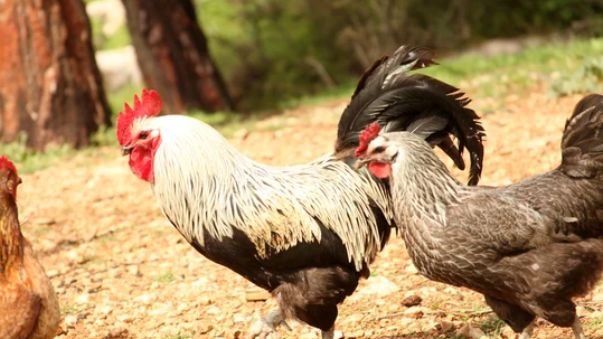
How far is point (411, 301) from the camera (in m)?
5.898
